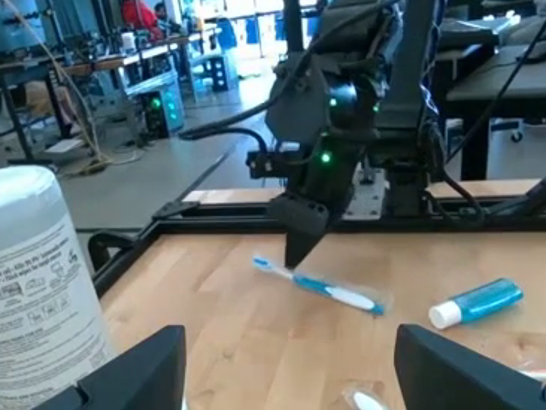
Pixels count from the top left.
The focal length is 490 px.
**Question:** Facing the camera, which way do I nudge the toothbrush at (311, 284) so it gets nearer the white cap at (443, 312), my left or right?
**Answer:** Left

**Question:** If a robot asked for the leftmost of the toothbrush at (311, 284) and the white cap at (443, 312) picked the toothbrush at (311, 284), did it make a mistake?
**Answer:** No

